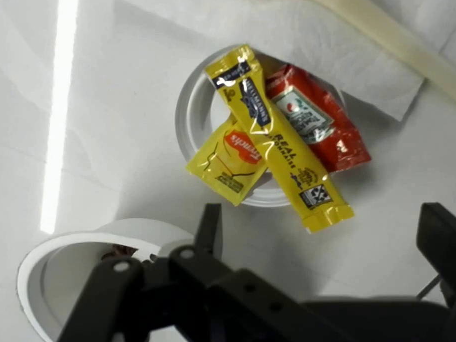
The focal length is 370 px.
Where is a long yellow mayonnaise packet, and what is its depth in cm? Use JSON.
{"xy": [301, 176], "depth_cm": 19.7}
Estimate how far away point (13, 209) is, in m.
0.278
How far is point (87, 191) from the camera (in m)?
0.256
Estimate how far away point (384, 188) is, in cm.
21.6
